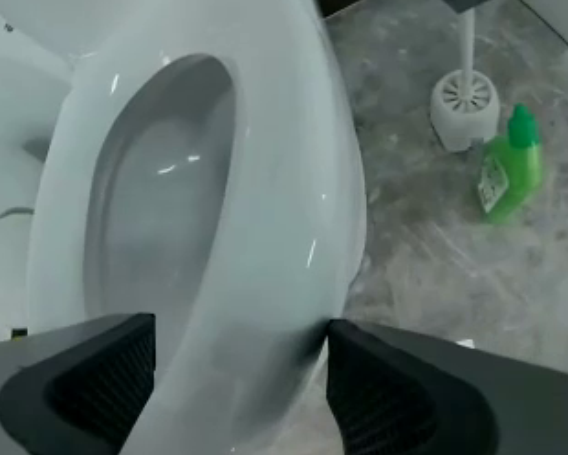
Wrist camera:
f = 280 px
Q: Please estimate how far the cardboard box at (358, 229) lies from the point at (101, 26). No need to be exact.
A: Not in the image
Q: Point to the white toilet brush, then give the depth in millimeters.
A: (464, 94), 379mm
Q: What's the range from the camera to the point at (407, 270)? No need to be exact.
A: Roughly 465mm
Q: Is the point at (446, 208) or is the point at (52, 77) the farther one from the camera?
A: The point at (52, 77)
